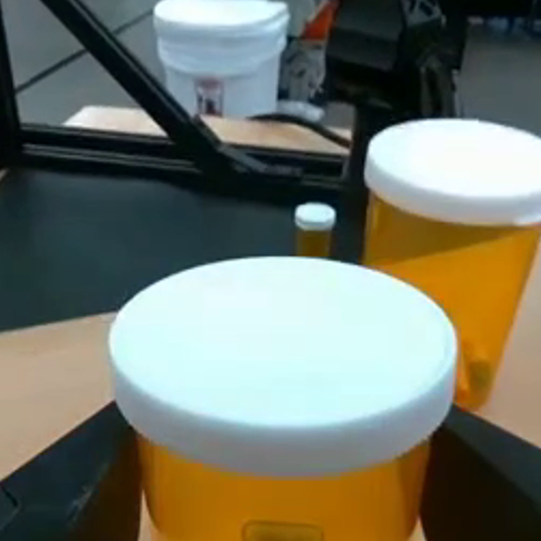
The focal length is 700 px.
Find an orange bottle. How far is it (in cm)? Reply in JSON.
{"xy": [283, 475], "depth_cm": 7.9}
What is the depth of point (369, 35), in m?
0.507
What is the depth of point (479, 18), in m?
3.652
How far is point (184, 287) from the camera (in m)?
0.106
